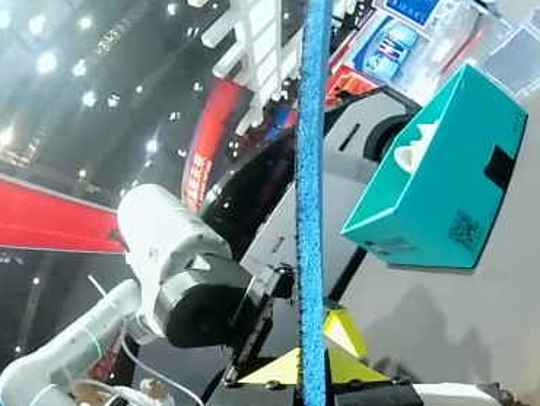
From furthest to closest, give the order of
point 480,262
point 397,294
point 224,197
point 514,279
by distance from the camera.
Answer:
point 224,197
point 397,294
point 480,262
point 514,279

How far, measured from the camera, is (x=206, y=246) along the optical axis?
0.328 metres

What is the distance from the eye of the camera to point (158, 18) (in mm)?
5065

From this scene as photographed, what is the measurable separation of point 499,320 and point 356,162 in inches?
24.84

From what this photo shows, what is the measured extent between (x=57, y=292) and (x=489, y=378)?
24.940 feet

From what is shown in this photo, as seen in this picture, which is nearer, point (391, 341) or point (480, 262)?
point (480, 262)

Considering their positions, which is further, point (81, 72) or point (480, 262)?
point (81, 72)

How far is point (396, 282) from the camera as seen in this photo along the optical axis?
0.576 metres

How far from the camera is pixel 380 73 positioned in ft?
21.569

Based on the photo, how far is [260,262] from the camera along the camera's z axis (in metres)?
2.642

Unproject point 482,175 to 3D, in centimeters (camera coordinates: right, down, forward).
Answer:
(28.8, -4.5, 35.3)

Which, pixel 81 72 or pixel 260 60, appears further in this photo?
pixel 260 60

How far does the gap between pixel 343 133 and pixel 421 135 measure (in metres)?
2.209

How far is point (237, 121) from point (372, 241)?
6.769 m

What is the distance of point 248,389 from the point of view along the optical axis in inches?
3.07

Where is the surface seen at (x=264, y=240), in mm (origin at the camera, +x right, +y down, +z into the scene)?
(-46, 319, 2668)

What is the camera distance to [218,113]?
22.946 ft

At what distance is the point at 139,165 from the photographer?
21.894 ft

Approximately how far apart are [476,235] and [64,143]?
6364mm

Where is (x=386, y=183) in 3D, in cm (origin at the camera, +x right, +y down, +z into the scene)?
(28.3, -5.3, 72.6)

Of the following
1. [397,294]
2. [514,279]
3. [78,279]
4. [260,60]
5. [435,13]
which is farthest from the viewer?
[260,60]

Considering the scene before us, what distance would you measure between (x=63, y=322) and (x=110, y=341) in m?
7.540

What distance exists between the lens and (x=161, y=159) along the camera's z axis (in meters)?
7.026
